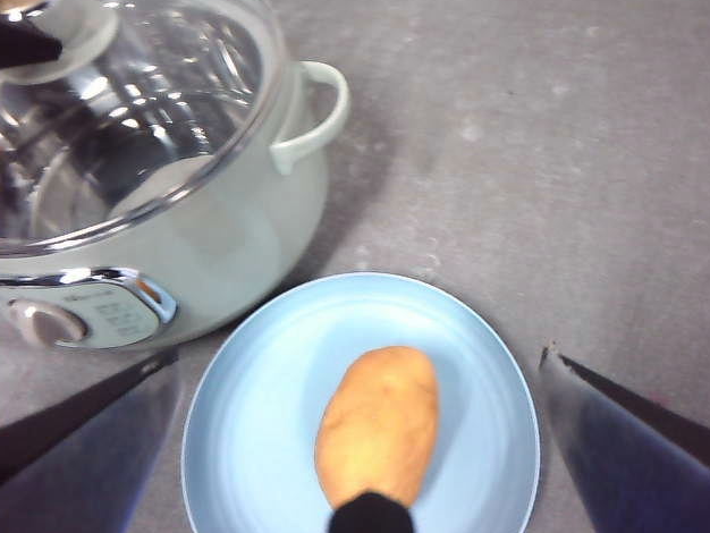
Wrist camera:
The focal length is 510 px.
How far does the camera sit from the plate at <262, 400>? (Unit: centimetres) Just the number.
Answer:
32.6
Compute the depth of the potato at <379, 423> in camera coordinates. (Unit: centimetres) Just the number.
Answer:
25.5
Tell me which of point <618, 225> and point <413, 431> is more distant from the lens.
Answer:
point <618, 225>
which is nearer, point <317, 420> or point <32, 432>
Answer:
point <32, 432>
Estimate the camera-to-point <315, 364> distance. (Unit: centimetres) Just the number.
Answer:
33.4
